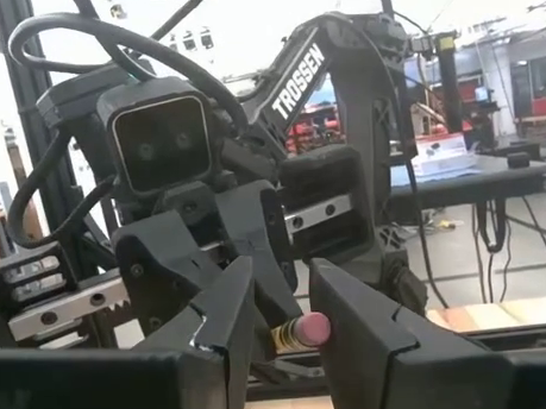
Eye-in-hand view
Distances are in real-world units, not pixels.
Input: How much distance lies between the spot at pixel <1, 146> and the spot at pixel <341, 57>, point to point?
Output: 422.1 centimetres
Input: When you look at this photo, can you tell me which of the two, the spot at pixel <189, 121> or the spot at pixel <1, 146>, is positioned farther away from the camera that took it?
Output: the spot at pixel <1, 146>
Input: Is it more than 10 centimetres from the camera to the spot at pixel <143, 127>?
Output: yes
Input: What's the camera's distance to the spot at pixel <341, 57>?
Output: 42.1 centimetres
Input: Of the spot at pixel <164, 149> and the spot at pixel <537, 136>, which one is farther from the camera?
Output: the spot at pixel <537, 136>
